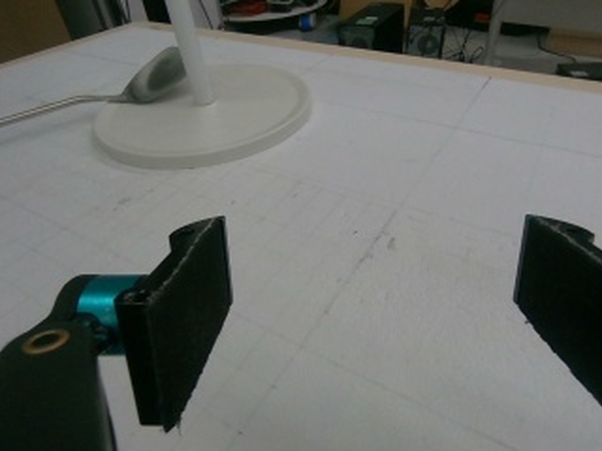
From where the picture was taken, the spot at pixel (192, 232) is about 9.1 centimeters away.
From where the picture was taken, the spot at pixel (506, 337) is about 19.3 centimeters away.
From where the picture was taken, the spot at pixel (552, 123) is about 34.8 centimeters away.
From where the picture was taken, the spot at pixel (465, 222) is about 25.9 centimeters away.
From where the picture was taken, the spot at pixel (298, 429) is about 17.2 centimeters away.
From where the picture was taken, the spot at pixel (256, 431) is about 17.3 centimeters away.
